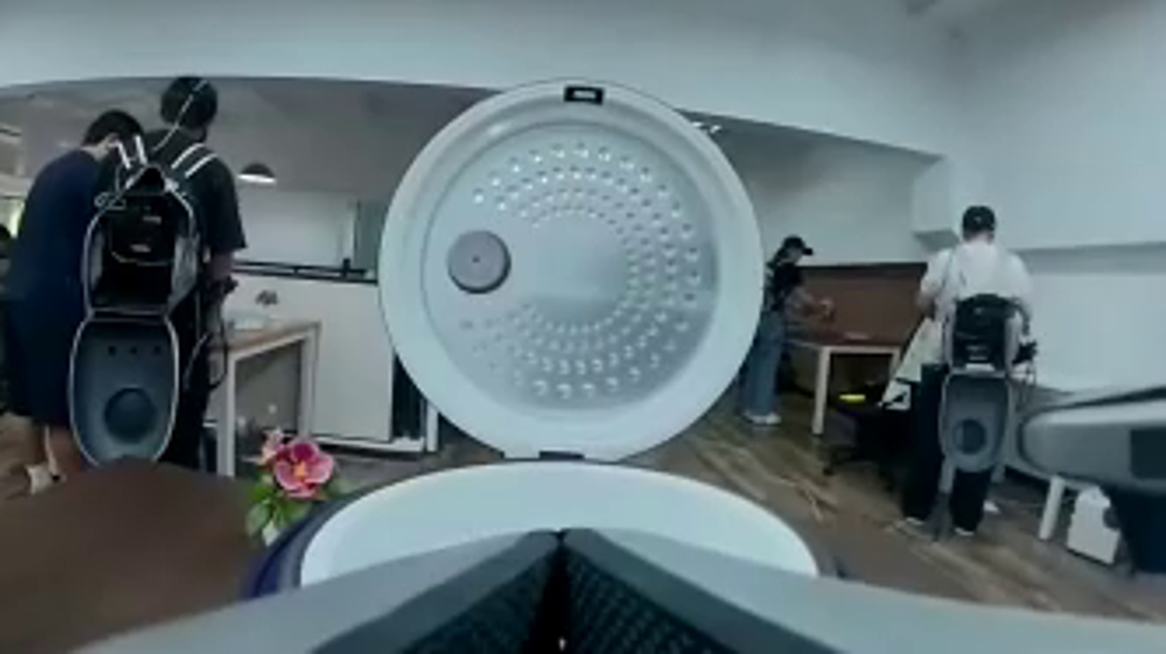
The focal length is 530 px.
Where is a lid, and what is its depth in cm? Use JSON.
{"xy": [568, 250], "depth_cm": 37.2}
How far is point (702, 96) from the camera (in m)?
3.35
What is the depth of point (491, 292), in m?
0.37
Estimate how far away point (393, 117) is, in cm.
357.2
